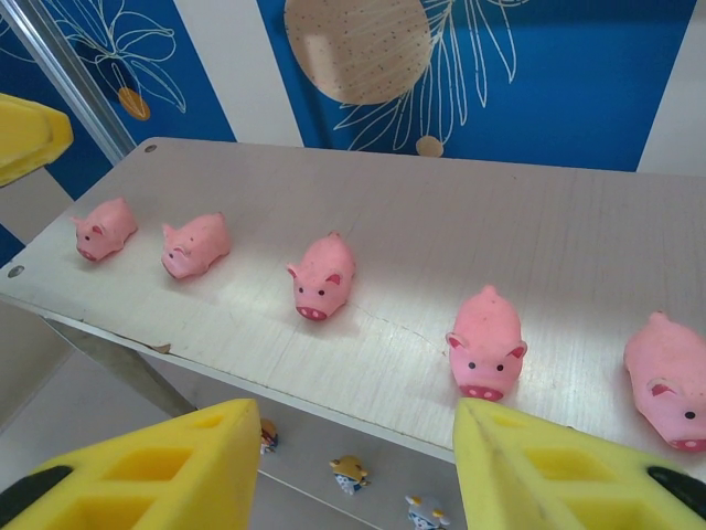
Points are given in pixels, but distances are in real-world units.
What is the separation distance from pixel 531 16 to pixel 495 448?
17.03 inches

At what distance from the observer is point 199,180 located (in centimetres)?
36.0

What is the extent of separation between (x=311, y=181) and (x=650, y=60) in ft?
1.048

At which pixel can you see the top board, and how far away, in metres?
[440,210], 0.277 metres

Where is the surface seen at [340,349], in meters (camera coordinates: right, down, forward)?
(-0.005, 0.044, 0.225)

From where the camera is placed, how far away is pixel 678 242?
225mm

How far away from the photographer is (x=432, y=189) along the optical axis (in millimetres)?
293

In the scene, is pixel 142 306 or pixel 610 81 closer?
pixel 142 306

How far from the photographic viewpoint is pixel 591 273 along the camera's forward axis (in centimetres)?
22.4

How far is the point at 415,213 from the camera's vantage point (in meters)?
0.281

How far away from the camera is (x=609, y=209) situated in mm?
249

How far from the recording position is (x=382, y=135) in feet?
1.837

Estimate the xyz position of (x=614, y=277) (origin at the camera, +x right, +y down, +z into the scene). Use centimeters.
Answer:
(13.5, 0.6, 21.9)

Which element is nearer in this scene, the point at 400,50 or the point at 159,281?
the point at 159,281

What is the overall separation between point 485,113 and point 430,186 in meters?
0.236

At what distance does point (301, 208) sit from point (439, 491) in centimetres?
31.3

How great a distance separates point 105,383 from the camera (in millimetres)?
675

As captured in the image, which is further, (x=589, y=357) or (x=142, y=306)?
(x=142, y=306)
